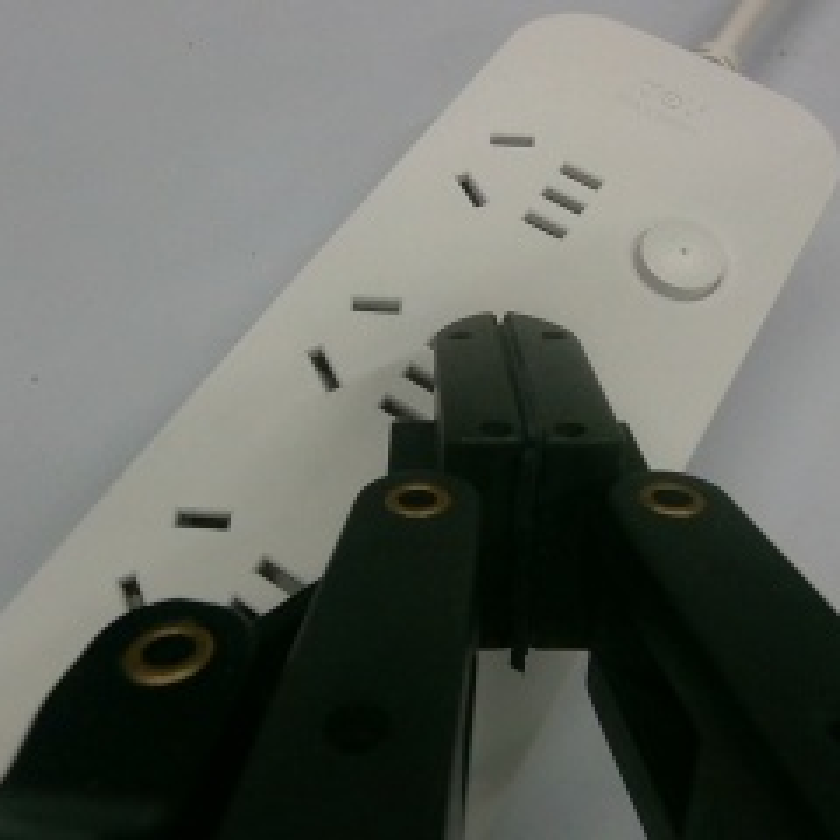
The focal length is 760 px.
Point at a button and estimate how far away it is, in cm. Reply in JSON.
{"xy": [680, 253], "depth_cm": 12.5}
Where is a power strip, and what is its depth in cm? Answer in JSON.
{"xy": [600, 201], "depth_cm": 13.2}
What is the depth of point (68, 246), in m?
0.161
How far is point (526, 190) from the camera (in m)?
0.132
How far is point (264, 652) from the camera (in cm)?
6.4
